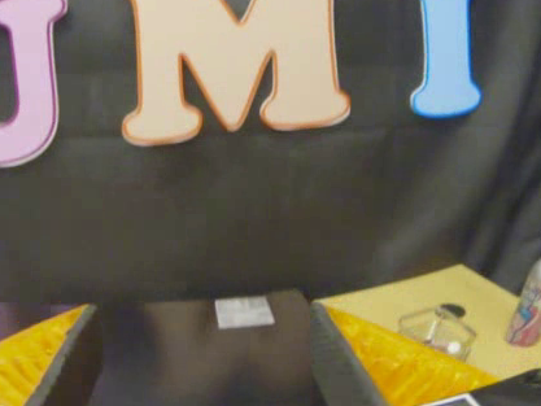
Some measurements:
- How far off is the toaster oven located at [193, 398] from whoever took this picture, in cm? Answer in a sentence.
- The distance between the lens and the toaster oven located at [193, 398] is 26.2 centimetres.
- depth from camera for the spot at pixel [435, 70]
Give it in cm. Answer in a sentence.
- The camera is separated from the spot at pixel [435, 70] by 70.5 centimetres.
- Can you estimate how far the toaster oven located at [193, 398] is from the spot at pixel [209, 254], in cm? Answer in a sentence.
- The estimated distance from the toaster oven located at [193, 398] to the spot at pixel [209, 254] is 45.2 centimetres.
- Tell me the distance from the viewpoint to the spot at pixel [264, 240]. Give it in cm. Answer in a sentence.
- The distance from the camera to the spot at pixel [264, 240] is 72.5 centimetres.
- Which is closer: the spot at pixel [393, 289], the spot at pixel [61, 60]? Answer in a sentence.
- When the spot at pixel [393, 289] and the spot at pixel [61, 60] are compared by distance to the camera, the closer is the spot at pixel [61, 60].
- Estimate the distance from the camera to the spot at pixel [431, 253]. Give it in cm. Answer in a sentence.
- As far as I can tell, the spot at pixel [431, 253] is 82.9 centimetres from the camera.
